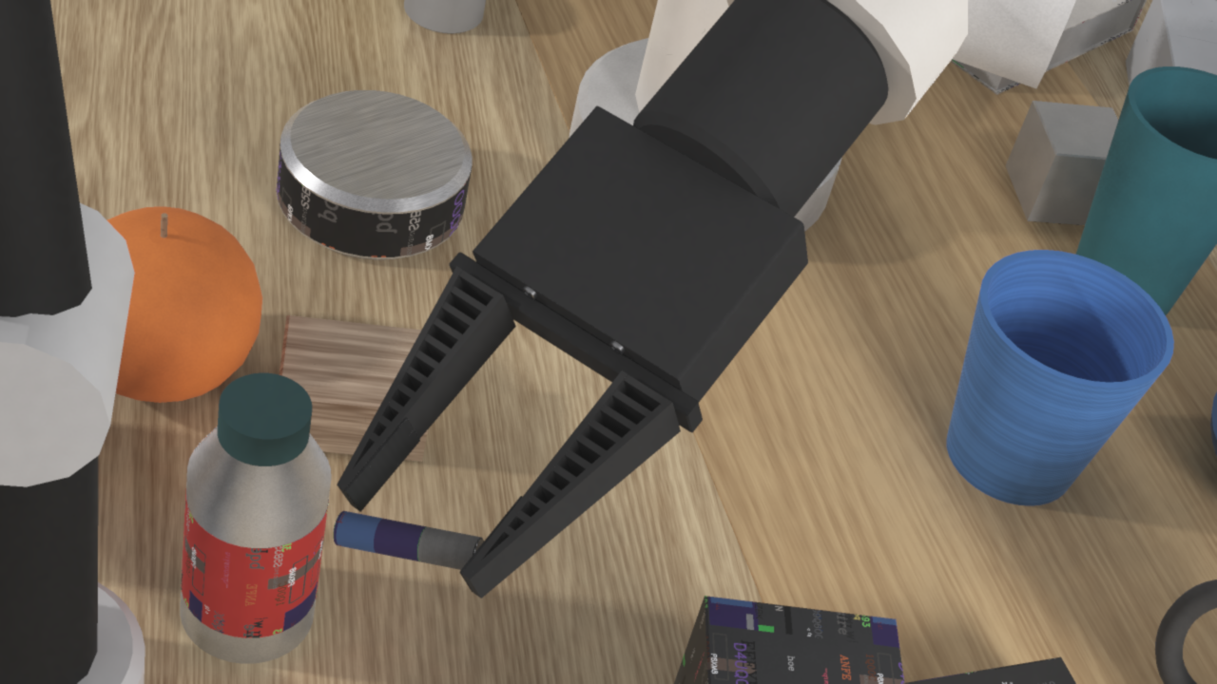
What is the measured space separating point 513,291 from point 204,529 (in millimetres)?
139

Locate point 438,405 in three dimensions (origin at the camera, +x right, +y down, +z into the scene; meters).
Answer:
(-0.052, 0.019, 0.588)

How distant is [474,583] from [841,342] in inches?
13.70

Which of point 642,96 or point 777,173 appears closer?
point 777,173

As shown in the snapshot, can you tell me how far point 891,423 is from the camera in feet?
2.718

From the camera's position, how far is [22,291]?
492mm

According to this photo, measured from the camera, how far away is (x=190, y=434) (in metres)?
0.751

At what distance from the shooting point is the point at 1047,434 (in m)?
0.768

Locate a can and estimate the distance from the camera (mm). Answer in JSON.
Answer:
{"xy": [373, 174], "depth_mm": 831}

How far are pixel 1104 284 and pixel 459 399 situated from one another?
0.273m

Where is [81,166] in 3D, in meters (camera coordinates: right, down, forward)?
(-0.235, -0.078, 0.853)

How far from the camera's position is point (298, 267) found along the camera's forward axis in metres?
0.832

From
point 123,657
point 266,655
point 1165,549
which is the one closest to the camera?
point 123,657

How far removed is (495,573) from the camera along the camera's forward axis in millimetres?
556

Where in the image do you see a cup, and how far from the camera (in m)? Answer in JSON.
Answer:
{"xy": [1034, 407], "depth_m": 0.759}

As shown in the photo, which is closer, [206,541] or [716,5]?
[206,541]

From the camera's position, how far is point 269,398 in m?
0.626

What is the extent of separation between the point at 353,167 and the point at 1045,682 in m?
0.362

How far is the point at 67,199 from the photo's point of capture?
0.488 metres
